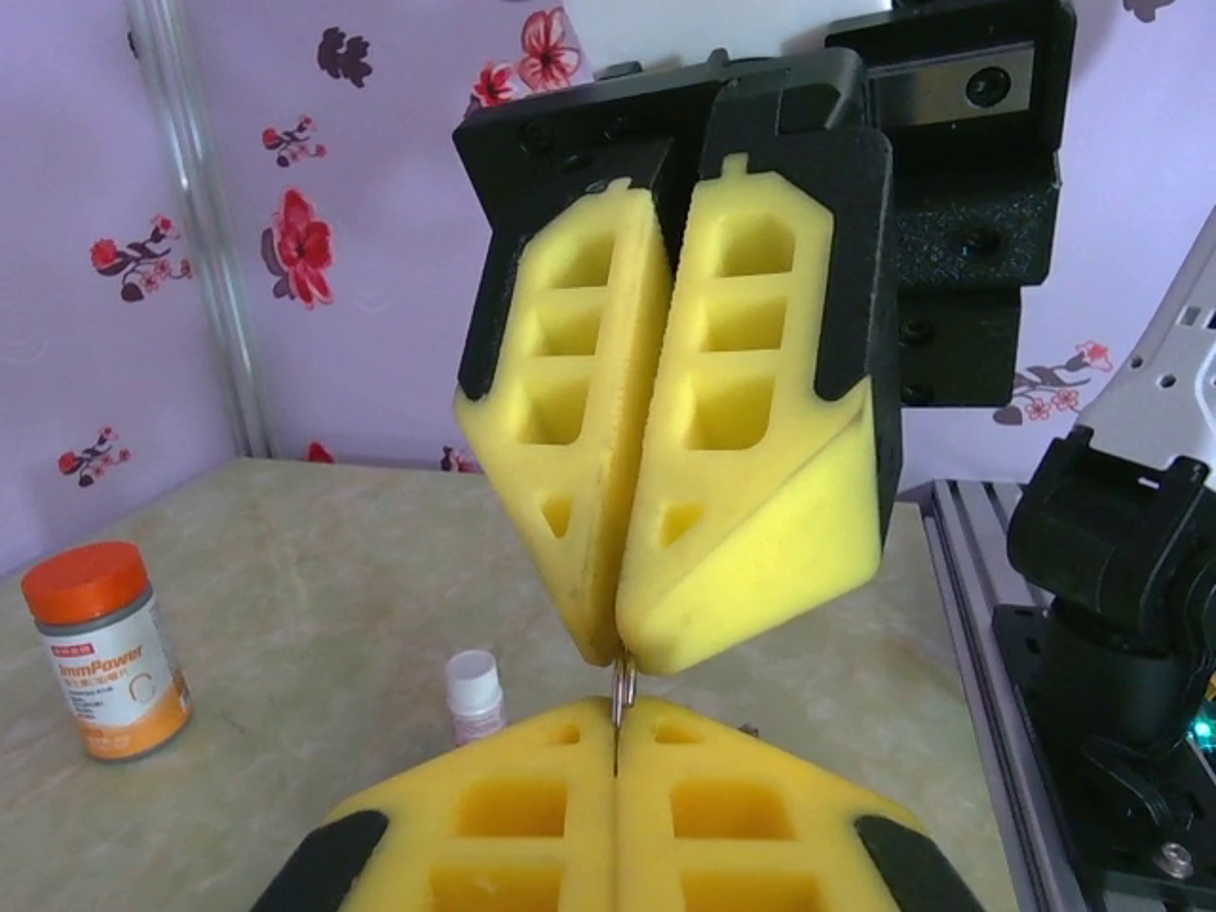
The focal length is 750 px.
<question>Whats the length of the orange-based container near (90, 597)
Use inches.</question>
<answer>Around 4.5 in, longest side.</answer>
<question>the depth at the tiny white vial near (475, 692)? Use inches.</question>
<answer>14.8 in.</answer>
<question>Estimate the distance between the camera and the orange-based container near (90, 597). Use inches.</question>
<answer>Maybe 14.3 in.</answer>
